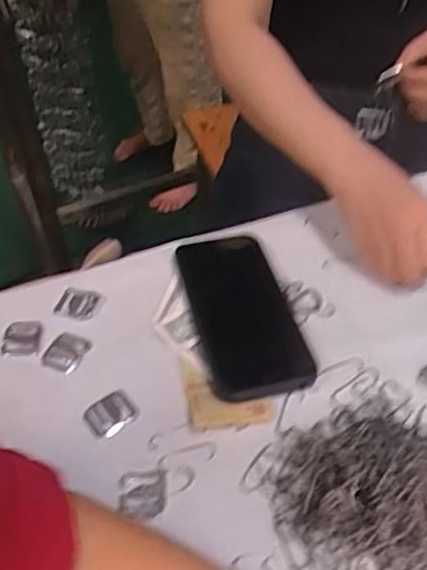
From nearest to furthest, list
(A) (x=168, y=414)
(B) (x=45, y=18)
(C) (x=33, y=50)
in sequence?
(A) (x=168, y=414) < (B) (x=45, y=18) < (C) (x=33, y=50)

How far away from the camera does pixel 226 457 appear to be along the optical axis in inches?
16.86

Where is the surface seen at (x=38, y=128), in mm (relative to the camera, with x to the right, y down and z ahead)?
(-438, -392, 1560)

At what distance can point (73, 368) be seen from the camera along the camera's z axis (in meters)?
0.485

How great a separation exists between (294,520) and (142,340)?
18.6 centimetres

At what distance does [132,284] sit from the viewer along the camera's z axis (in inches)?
21.43

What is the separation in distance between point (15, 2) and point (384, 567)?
1.343 m

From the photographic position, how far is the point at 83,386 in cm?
47.2

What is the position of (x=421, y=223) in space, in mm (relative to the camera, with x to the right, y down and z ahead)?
(167, -49, 484)

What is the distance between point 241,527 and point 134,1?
58.44 inches

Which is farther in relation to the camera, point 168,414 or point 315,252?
point 315,252

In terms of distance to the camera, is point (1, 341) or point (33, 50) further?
point (33, 50)

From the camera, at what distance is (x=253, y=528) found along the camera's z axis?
39.5cm

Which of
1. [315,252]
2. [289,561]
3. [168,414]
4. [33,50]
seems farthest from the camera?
[33,50]

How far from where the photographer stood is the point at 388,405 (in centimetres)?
45.0

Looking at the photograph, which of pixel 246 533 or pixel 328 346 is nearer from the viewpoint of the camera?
pixel 246 533

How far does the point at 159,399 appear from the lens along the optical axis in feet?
1.504

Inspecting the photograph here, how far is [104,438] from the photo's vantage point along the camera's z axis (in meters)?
0.446

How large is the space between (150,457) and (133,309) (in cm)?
13.6

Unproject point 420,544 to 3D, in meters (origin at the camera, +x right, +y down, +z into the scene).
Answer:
(0.124, 0.156, 0.369)

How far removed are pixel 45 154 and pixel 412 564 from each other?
1504mm

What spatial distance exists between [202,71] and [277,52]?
85.9 cm

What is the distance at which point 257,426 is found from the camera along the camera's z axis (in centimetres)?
44.2
